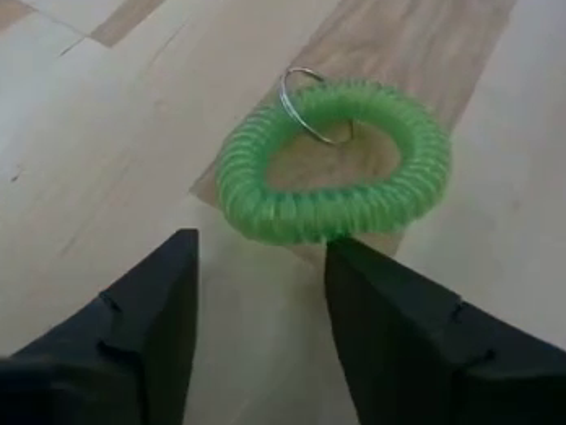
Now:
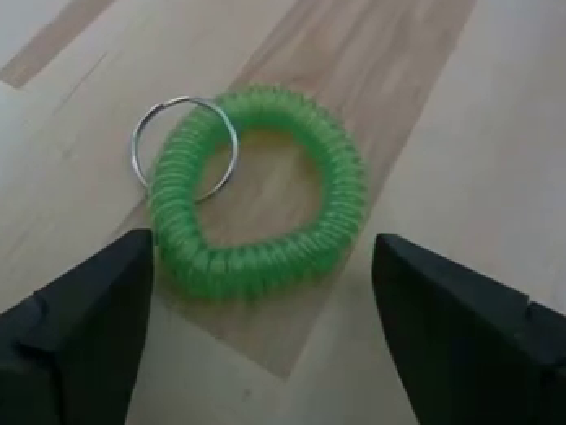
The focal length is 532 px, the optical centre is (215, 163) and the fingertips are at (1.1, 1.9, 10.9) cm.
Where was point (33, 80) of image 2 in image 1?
[123, 41]
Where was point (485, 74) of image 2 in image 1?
[539, 43]
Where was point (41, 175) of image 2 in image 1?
[134, 121]
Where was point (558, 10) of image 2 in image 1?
out of view
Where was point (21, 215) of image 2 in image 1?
[118, 154]
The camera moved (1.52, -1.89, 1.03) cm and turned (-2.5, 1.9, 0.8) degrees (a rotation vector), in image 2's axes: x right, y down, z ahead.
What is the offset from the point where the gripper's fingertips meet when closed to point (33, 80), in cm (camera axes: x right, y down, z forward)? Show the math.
In image 1: (123, 41)
Lens distortion: small
Corrected for the turn = (123, 41) rotated by (2.5, -1.9, -0.8) degrees = (102, 17)
Disparity in x = 102 - 33 = 69 px
Pixels from centre = 102 - 215 = -113 px
Depth = (focal length * move right - pixels from centre * move ahead) / disparity = (532 * 1.52 - (-113) * 1.03) / 69 = (808.64 - (-116.39)) / 69 = 925.03 / 69 = 13.4 cm
Right of the camera = (x - centre x) * depth / focal length = (33 - 215) * 13.4 / 532 = -4.6 cm
Down from the camera = (y - centre y) * depth / focal length = (80 - 163) * 13.4 / 532 = -2.1 cm
Offset = (right, down, depth) - fingertips = (-4.6, -2.1, 13.4) - (1.1, 1.9, 10.9) = (-5.7, -4.0, 2.5) cm
Between the fingers? no
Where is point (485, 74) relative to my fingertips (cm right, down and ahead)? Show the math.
In image 1: (539, 43)
Lens distortion: small
Corrected for the turn = (539, 43) rotated by (2.5, -1.9, -0.8) degrees = (517, 17)
Disparity in y = 17 - 74 = -57 px
Pixels from centre = 17 - 163 = -146 px
Depth = (focal length * move down - pixels from centre * move ahead) / disparity = (532 * (-1.89) - (-146) * 1.03) / (-57) = (-1005.48 - (-150.38)) / (-57) = -855.1 / (-57) = 15.0 cm
Right of the camera = (x - centre x) * depth / focal length = (485 - 215) * 15.0 / 532 = 7.6 cm
Down from the camera = (y - centre y) * depth / focal length = (74 - 163) * 15.0 / 532 = -2.5 cm
Offset = (right, down, depth) - fingertips = (7.6, -2.5, 15.0) - (1.1, 1.9, 10.9) = (6.5, -4.4, 4.1) cm
Between the fingers? no
